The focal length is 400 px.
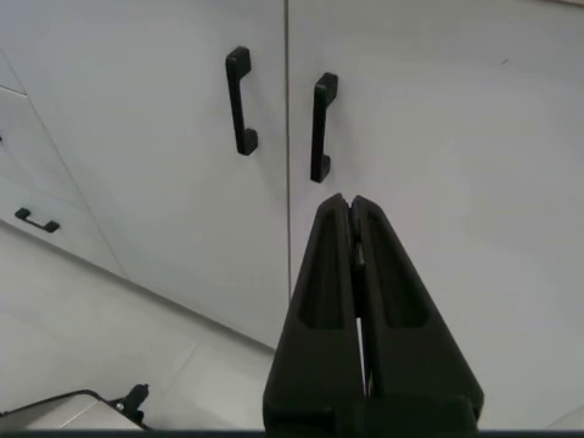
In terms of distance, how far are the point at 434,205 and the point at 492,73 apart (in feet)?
0.40

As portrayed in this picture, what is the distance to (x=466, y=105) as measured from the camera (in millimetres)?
259

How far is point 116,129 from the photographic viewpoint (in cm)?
49.8

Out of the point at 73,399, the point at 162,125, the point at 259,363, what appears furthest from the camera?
the point at 259,363

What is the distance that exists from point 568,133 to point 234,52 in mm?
248

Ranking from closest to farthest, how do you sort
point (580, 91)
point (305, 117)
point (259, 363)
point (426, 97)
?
point (580, 91), point (426, 97), point (305, 117), point (259, 363)

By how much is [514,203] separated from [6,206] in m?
1.05

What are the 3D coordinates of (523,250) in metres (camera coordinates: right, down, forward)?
(0.192, 0.026, 0.314)

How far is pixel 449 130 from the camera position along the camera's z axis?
27.8cm

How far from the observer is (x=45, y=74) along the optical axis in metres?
0.50

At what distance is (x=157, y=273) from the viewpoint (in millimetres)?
771

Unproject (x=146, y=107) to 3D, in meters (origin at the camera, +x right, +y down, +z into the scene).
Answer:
(-0.156, -0.120, 0.438)

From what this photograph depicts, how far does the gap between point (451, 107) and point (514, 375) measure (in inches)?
13.35

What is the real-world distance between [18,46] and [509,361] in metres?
0.67

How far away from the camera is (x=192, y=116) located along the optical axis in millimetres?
408

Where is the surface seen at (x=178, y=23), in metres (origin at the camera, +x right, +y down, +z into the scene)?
(-0.095, -0.163, 0.338)

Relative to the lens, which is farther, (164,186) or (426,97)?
(164,186)

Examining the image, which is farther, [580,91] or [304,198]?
[304,198]

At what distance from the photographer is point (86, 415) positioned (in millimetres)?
559

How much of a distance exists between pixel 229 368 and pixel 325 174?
57.7 centimetres

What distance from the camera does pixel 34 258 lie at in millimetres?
995

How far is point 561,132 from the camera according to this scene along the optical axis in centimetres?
23.8

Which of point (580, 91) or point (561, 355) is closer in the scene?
point (580, 91)
